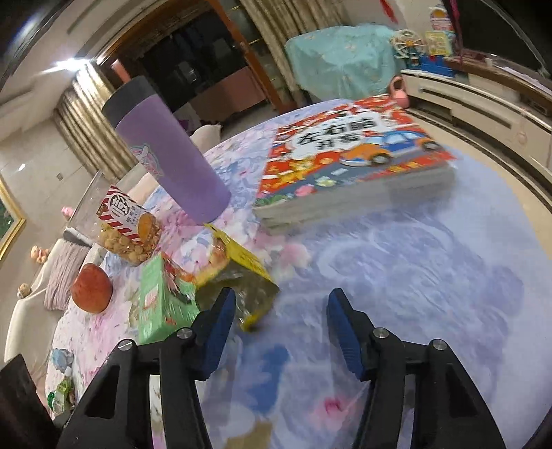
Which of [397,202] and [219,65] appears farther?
[219,65]

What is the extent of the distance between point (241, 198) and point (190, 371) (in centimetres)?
20.6

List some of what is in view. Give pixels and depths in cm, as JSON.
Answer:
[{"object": "cloth", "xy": [431, 276], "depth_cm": 9.6}, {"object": "carton", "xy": [162, 299], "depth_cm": 11.8}, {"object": "flask", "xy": [166, 149], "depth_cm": 18.0}, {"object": "wrapper", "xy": [242, 276], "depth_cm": 12.0}]

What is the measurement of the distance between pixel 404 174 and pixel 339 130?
0.099 meters

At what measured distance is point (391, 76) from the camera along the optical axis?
1044 millimetres

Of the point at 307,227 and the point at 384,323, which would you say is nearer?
the point at 384,323

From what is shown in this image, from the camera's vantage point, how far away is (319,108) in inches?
13.15

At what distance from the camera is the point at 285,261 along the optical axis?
15.4 centimetres

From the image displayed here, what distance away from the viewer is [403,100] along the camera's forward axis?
112.4cm

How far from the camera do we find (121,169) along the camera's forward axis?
202.3cm

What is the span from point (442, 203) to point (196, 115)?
3.777 meters

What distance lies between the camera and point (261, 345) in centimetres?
12.0

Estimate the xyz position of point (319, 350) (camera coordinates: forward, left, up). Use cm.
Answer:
(10.3, -2.2, -6.2)

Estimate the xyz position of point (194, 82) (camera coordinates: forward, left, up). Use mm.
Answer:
(2460, 1336, 2412)

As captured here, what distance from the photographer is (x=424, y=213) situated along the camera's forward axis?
122 millimetres

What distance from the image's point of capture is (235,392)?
0.337ft

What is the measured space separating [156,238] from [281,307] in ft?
0.836

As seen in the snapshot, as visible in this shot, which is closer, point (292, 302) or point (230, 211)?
point (292, 302)
